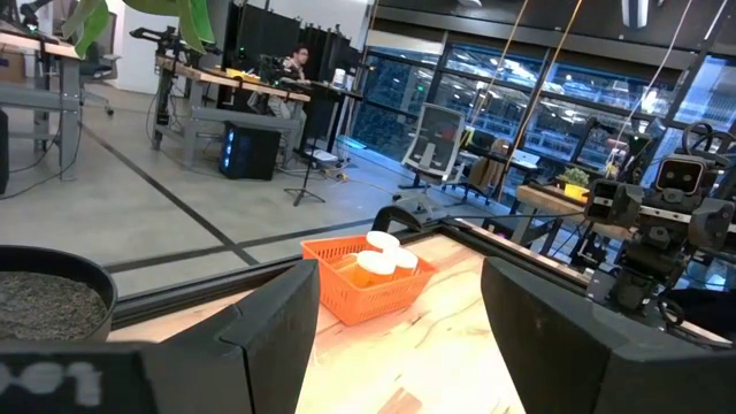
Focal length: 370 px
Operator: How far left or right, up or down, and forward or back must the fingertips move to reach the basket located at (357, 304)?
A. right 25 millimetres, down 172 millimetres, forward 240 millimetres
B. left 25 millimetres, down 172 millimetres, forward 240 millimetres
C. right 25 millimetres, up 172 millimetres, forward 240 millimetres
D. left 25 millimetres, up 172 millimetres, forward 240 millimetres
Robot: B.
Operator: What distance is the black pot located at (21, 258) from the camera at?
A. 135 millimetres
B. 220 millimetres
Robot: B.
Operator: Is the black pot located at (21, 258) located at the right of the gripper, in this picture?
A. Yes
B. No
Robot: B.
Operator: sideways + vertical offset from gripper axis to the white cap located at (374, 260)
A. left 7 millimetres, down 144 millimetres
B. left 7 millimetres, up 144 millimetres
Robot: A.
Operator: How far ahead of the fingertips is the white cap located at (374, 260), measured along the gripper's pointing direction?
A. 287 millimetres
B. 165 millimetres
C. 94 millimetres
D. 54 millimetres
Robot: A.
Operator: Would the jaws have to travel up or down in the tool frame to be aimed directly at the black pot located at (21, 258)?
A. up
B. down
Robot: B.
